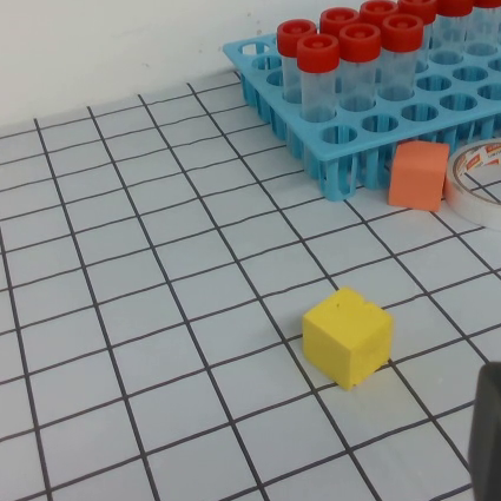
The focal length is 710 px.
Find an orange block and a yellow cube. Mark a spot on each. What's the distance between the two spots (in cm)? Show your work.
Orange block: at (417, 170), depth: about 49.7 cm
Yellow cube: at (347, 330), depth: about 37.7 cm
Offset across the image: about 11.4 cm
Depth offset = 49.7 - 37.7 = 12.0 cm
Distance = sqrt(offset across the image^2 + depth offset^2) = sqrt(11.4^2 + 12.0^2) = 16.6 cm
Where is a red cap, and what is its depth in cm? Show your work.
Position in the image: (417, 2)
Edge pixels: (399, 7), (436, 7)
Apparent size = 436 - 399 = 37 px
Real size: about 2.8 cm
Distance from the camera = focal length * real size / apparent size = 710 * 2.8 / 37 = 53.7 cm
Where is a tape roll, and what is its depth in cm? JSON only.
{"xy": [481, 211], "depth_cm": 49.4}
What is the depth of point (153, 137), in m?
0.618
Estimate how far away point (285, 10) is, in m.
0.702
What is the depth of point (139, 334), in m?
0.430
